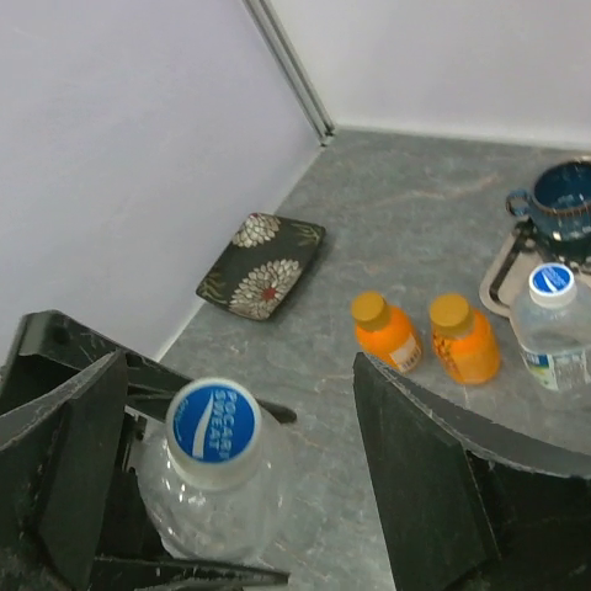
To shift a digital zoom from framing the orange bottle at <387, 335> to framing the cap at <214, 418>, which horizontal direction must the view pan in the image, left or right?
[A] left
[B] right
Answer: A
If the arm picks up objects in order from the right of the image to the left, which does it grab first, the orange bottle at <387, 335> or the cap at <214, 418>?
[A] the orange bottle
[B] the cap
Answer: A
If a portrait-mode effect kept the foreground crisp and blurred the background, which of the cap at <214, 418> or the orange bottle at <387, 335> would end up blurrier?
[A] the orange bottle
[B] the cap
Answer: A
